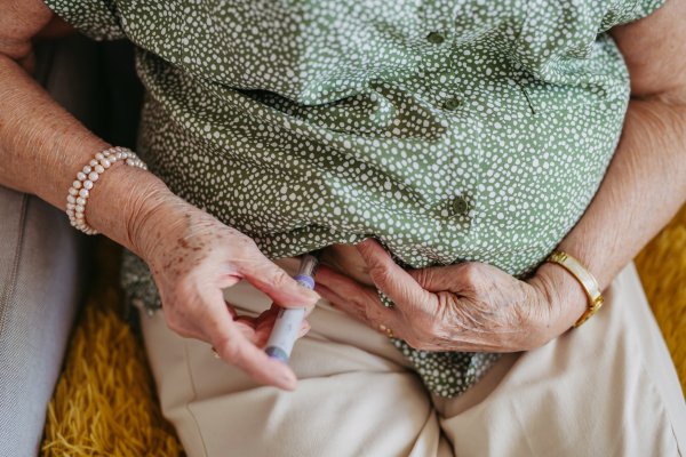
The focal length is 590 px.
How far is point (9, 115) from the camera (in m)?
0.386
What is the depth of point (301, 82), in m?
0.341
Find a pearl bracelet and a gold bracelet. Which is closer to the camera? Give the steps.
Pearl bracelet: pixel (89, 182), depth ~ 38.0 cm
Gold bracelet: pixel (582, 280), depth ~ 42.2 cm
Comparison: 38.0 < 42.2
Answer: pearl bracelet
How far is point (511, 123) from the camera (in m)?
0.372
